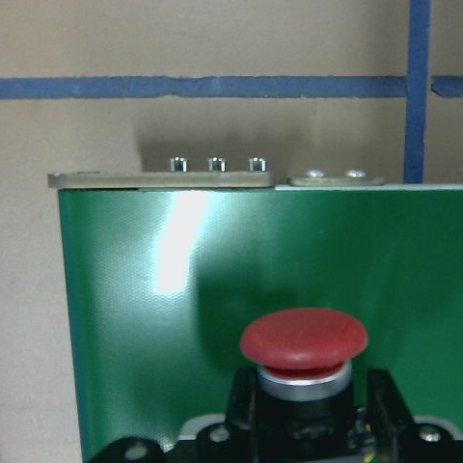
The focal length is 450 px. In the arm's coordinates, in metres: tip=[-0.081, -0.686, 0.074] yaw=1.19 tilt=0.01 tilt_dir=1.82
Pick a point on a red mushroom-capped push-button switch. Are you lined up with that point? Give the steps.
Red mushroom-capped push-button switch: at (305, 336)
Spot straight below the gripper: (318, 393)
Offset right in the image ≈ -0.006 m
Offset up in the image ≈ 0.028 m
Image right, in the arm's axes = (cos(yaw), sin(yaw)) = (cos(1.19), sin(1.19)) = (0.372, 0.928)
Image up, in the arm's axes = (-sin(yaw), cos(yaw)) = (-0.928, 0.372)
Move = offset right · image right + offset up · image up = -0.006 · (0.372, 0.928) + 0.028 · (-0.928, 0.372) = (-0.028, 0.005) m
Target = tip + move = (-0.081, -0.686) + (-0.028, 0.005) = (-0.109, -0.681) m
Length of the move = √((-0.028)² + 0.005²) = 0.028 m
Lined up (within 0.02 m)? 0.028 ≥ 0.02, so no
